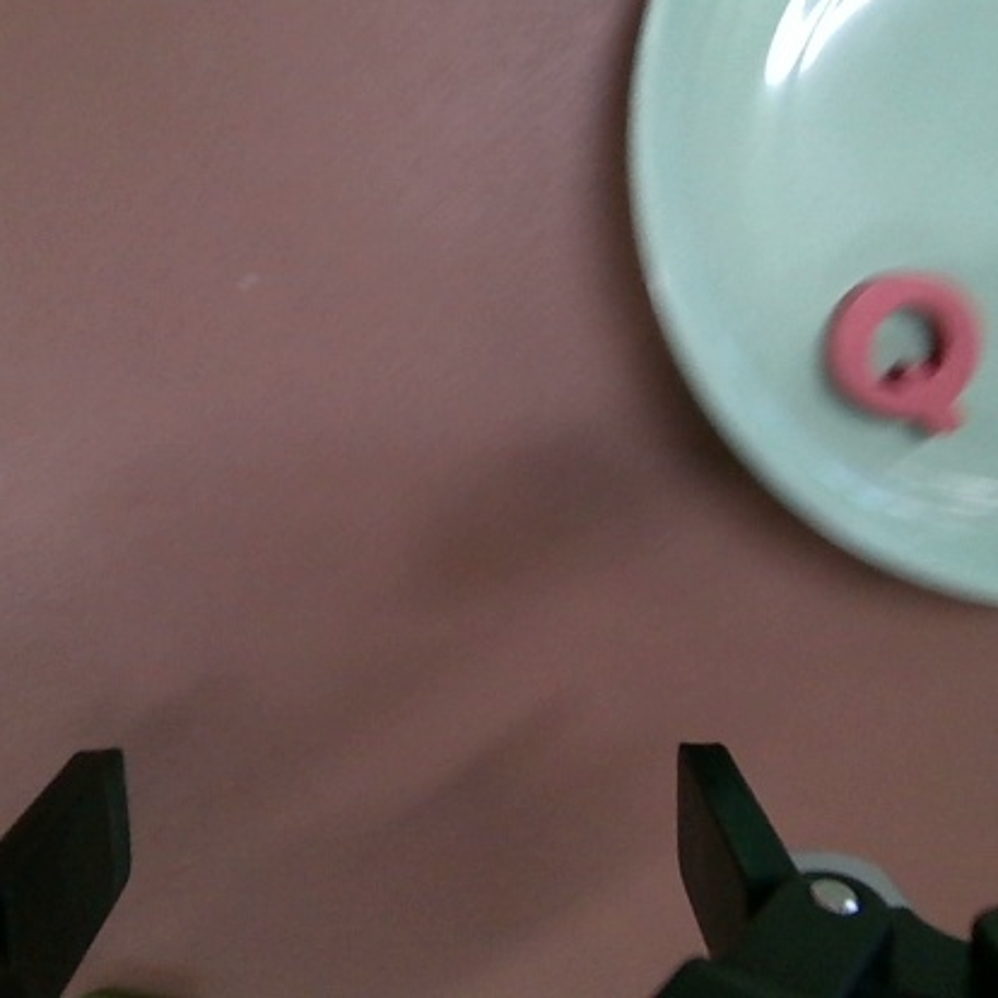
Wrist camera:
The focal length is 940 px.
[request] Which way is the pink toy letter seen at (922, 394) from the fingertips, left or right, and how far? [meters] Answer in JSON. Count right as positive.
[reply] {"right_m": 0.114}
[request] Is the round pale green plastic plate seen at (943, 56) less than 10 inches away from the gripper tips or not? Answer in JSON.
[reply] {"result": true}
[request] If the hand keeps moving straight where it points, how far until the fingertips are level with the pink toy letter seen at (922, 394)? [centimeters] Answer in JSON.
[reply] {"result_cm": 5.1}
